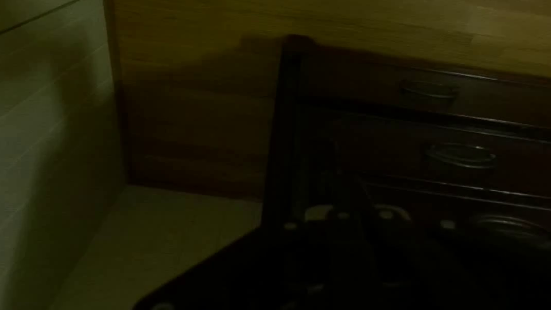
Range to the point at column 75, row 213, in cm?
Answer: 91.2
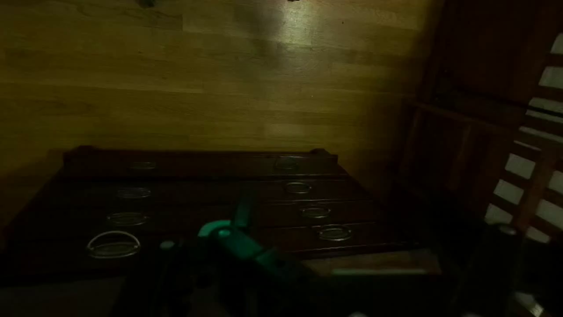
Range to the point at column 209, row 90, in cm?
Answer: 131.4
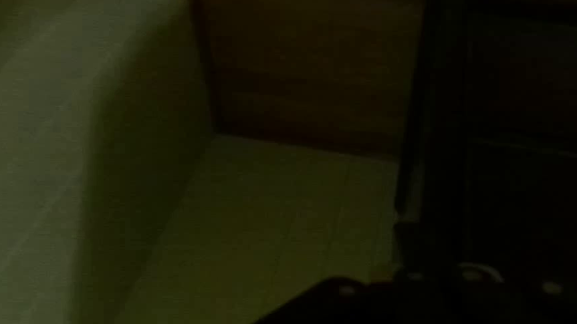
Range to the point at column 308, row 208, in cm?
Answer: 101.2
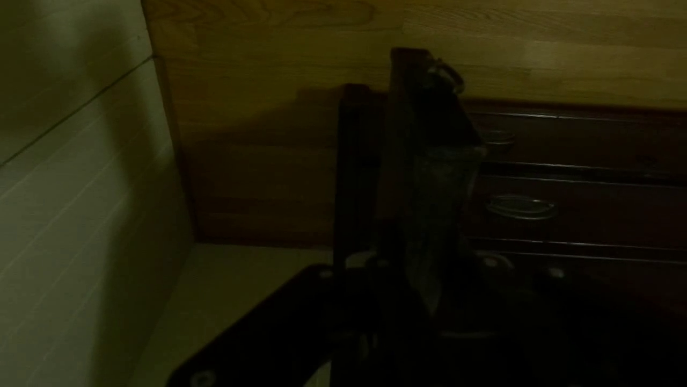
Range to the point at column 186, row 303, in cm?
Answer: 104.1
